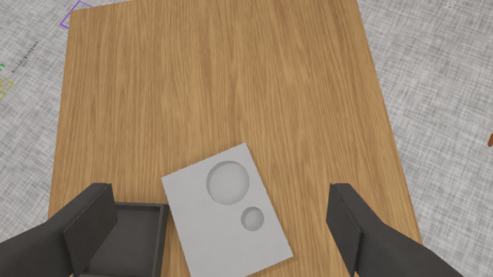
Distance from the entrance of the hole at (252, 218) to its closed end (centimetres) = 0.8
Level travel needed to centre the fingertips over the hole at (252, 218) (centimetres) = 0.7
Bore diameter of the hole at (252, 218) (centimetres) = 2.7
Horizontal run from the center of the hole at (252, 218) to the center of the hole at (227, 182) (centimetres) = 5.1
